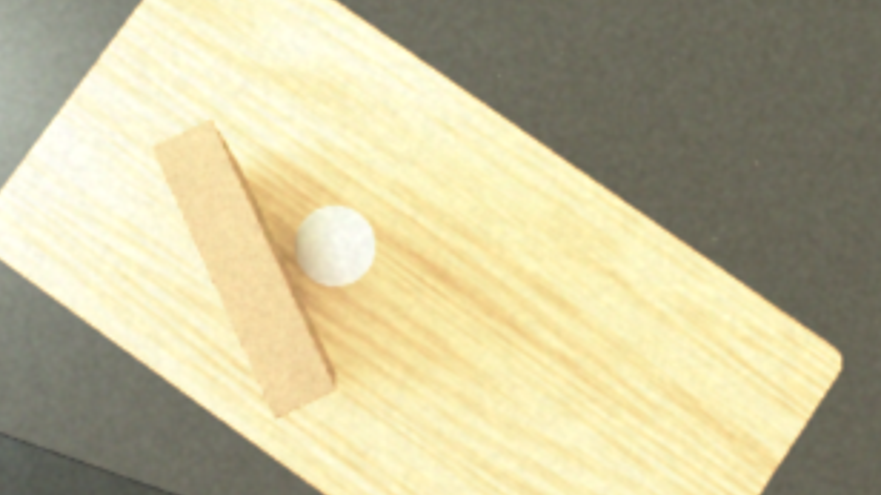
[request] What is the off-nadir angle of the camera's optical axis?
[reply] 6 deg.
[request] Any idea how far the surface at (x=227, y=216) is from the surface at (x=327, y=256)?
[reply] 18 cm.
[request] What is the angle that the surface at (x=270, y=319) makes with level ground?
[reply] 0 deg.
